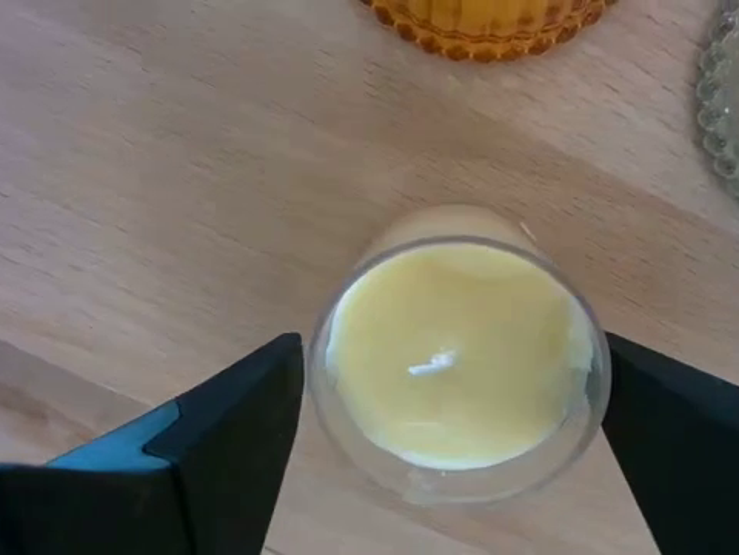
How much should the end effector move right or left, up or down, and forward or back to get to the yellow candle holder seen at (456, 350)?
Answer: Left: 0.1cm, up: 0.8cm, back: 0.9cm
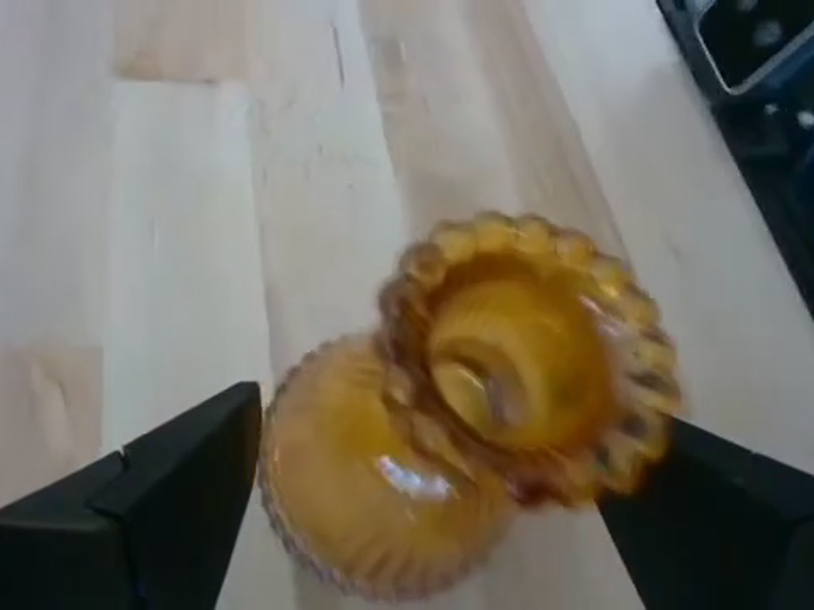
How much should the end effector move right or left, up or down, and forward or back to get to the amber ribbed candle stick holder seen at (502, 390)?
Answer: Right: 0.8cm, up: 2.0cm, back: 3.1cm
